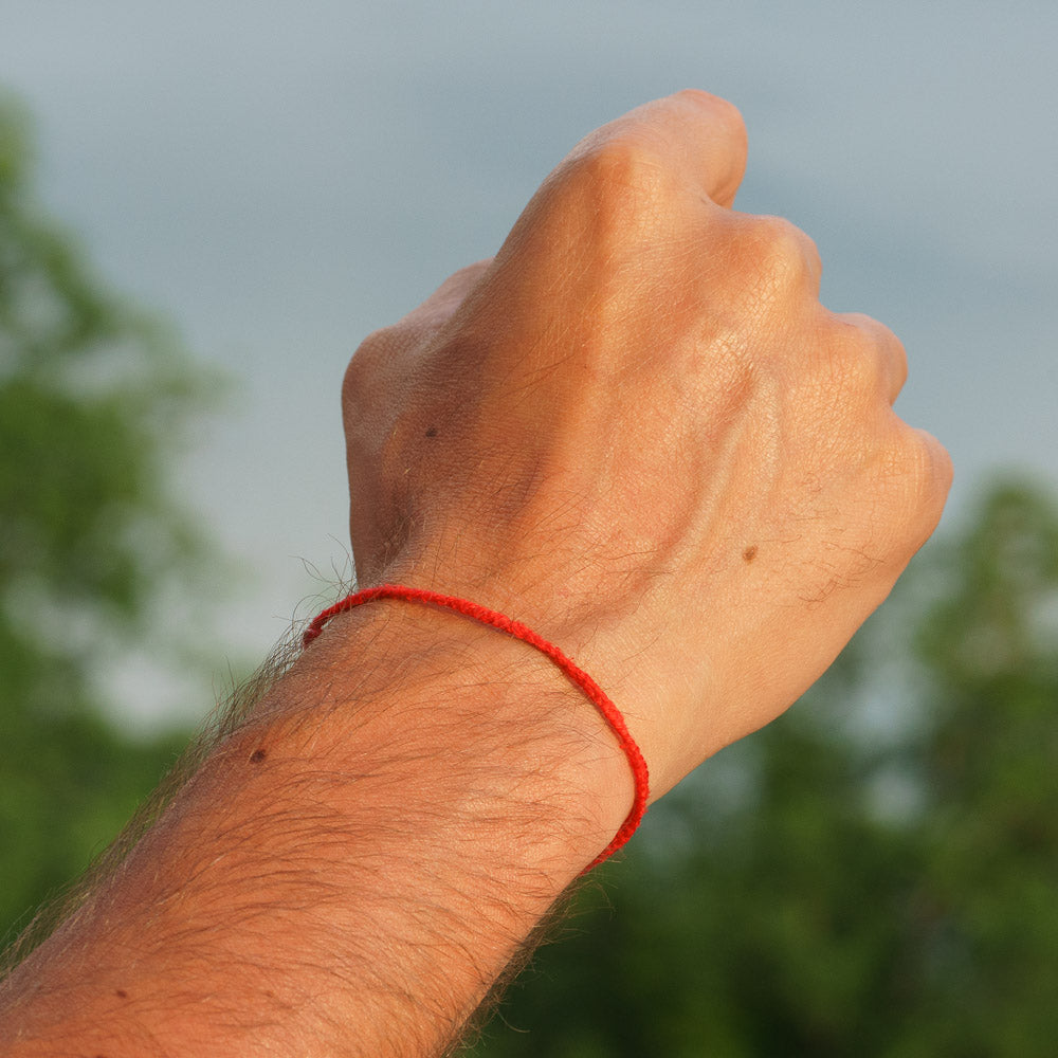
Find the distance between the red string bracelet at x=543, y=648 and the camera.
32 cm
